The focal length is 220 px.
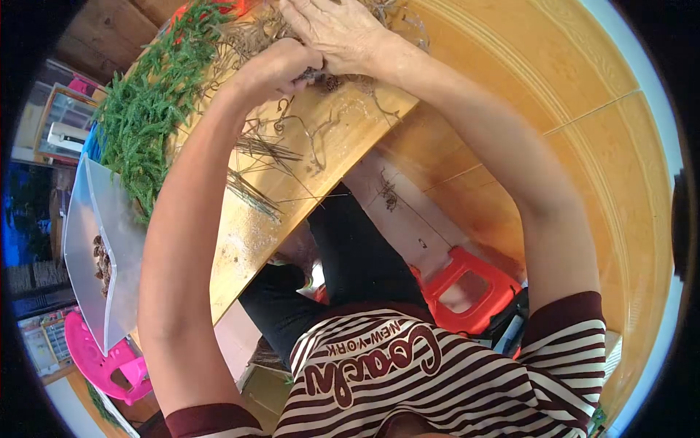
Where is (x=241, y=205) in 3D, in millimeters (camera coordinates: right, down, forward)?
(-156, -29, 301)

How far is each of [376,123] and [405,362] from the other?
1.054 ft

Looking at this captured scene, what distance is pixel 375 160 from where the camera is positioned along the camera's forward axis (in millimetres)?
1015

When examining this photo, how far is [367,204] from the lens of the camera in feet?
3.486

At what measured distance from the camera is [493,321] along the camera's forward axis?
0.513m

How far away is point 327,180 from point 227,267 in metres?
0.201

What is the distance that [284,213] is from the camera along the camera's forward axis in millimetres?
299

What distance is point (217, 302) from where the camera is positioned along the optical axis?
1.002 feet

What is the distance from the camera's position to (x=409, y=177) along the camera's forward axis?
98.1 cm

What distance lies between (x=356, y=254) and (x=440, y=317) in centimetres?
34.4

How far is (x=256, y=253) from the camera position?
301 mm

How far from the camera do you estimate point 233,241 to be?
0.992 feet

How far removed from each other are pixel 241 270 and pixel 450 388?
31.7 cm

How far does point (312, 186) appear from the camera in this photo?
29.7cm

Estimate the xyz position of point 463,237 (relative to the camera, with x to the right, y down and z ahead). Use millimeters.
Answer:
(542, 57, 954)

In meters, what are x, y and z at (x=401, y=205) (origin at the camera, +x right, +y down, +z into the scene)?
(0.246, -0.090, 1.014)
